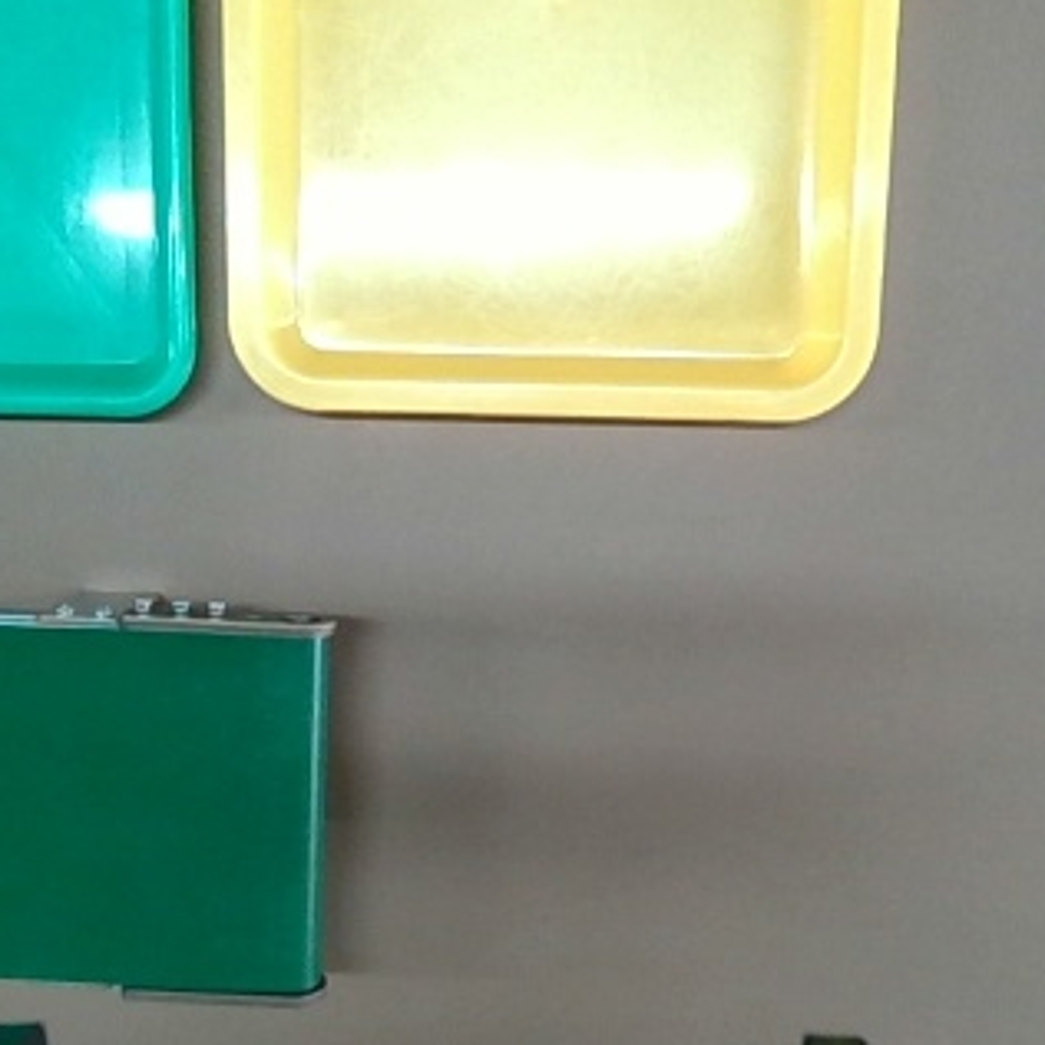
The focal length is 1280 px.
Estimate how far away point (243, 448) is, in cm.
55.1
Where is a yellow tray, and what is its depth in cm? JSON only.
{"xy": [560, 51], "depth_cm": 52.4}
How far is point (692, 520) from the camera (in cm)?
55.6
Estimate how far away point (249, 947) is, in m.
0.519
